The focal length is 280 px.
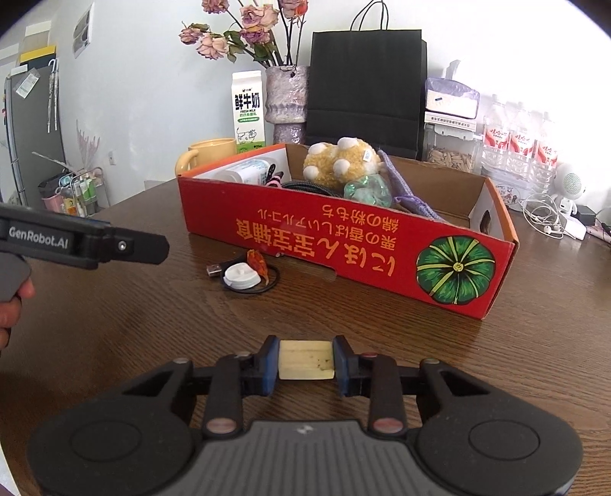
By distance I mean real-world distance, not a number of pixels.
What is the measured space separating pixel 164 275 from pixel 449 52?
2.278ft

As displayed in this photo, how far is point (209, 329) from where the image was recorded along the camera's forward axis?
192mm

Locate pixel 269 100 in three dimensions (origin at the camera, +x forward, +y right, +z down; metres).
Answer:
(0.580, -0.087, -0.418)

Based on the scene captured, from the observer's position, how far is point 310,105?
0.561 m

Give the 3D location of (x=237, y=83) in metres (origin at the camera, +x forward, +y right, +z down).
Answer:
(0.541, -0.160, -0.449)

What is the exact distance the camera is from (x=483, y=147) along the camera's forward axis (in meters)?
0.462

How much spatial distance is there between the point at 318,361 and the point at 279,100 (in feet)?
2.052

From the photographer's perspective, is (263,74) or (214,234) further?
(263,74)

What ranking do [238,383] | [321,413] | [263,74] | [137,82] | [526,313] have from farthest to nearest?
1. [137,82]
2. [263,74]
3. [526,313]
4. [321,413]
5. [238,383]

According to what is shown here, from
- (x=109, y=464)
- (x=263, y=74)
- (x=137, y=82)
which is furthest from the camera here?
(x=137, y=82)

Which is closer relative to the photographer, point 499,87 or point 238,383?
point 238,383

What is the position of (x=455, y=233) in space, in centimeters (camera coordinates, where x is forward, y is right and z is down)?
(17.1, 10.0, -2.9)

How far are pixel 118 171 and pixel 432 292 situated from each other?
1.713 m

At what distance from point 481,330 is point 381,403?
6.61 inches

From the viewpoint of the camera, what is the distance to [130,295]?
0.222 meters

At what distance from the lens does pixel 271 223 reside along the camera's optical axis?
0.806 ft

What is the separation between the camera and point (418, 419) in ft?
0.434

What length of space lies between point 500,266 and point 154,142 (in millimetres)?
1324

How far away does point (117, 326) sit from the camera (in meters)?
0.189

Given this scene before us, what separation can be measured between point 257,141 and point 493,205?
0.551m

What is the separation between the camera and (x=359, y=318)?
20.2 centimetres

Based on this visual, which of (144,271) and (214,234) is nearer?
(144,271)

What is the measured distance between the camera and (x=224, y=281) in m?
0.236
